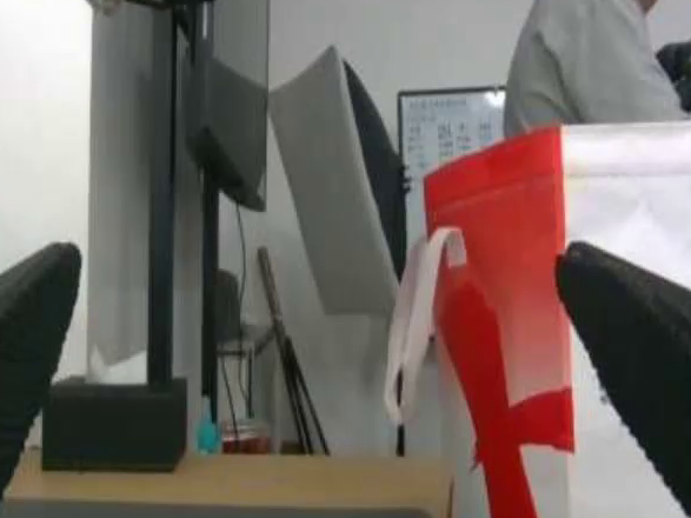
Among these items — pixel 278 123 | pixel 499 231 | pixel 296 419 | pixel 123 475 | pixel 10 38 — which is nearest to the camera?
pixel 499 231

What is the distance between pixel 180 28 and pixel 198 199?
20.08 inches

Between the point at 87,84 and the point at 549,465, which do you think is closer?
the point at 549,465

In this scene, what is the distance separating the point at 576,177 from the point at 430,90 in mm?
2568

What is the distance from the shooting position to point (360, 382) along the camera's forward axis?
316.8cm

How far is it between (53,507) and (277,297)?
7.490 ft

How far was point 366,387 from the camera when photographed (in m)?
3.17

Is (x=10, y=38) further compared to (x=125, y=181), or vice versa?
(x=125, y=181)

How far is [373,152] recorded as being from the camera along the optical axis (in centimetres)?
193.1

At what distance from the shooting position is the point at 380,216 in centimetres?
189.4

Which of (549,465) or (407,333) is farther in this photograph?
(407,333)

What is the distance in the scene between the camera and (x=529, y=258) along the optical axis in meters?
0.40

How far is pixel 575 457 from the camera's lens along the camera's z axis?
37.4cm

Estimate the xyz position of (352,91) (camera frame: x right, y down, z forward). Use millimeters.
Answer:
(19, -400, 1846)

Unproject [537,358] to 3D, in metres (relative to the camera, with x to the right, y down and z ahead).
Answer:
(0.124, 0.049, 0.394)

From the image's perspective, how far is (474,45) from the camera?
3137 mm

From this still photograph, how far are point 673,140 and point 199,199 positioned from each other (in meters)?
1.35

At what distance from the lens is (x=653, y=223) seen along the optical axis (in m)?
0.39

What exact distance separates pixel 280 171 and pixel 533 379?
9.472ft

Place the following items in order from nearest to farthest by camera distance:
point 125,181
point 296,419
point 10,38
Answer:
point 10,38
point 125,181
point 296,419

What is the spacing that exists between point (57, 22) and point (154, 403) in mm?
538

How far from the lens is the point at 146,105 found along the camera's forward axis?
3.996ft

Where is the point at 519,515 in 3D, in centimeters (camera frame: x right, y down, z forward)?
(11.6, 13.0, 40.3)
